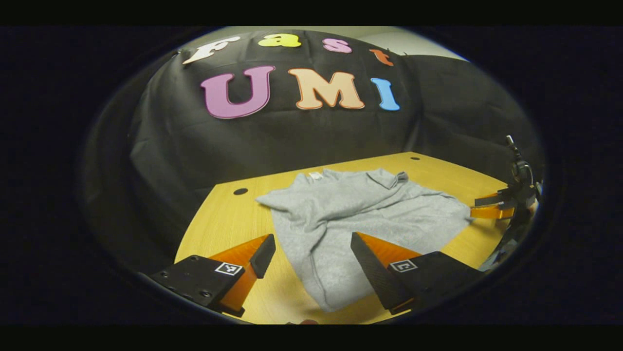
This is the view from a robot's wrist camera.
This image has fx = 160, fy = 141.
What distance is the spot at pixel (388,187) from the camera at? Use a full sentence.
The spot at pixel (388,187) is at a depth of 0.428 m.
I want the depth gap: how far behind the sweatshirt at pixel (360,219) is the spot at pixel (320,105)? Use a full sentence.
Measured from the camera, the spot at pixel (320,105) sits behind the sweatshirt at pixel (360,219) by 0.296 m.
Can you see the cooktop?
No
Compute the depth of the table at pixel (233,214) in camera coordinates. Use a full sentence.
The distance between the lens and the table at pixel (233,214) is 0.396 m.
